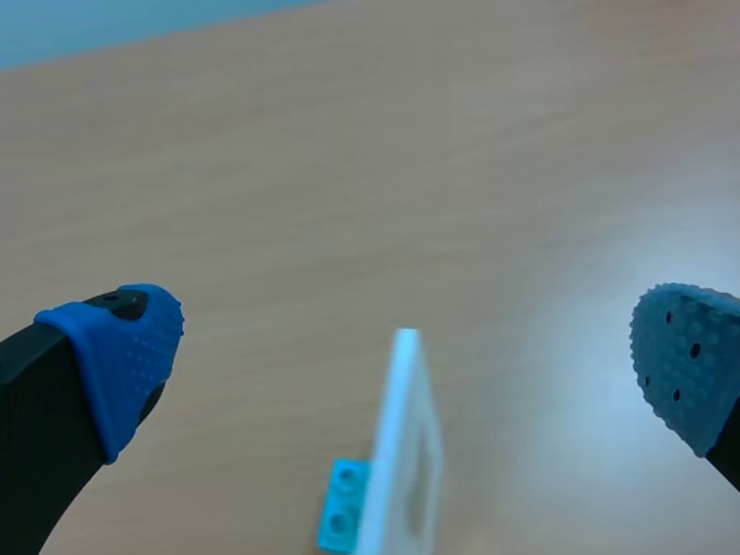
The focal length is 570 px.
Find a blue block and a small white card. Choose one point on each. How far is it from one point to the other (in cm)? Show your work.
Blue block: at (345, 506), depth ≈ 19.4 cm
Small white card: at (404, 491), depth ≈ 14.8 cm
Difference across the image ≈ 2.8 cm
Depth difference = 19.4 - 14.8 = 4.6 cm
Straight-line distance = √(difference across the image² + depth difference²) = √(2.8² + 4.6²) = 5.4 cm
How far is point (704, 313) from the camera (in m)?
0.09
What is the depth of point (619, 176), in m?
0.28
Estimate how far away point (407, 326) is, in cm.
25.6
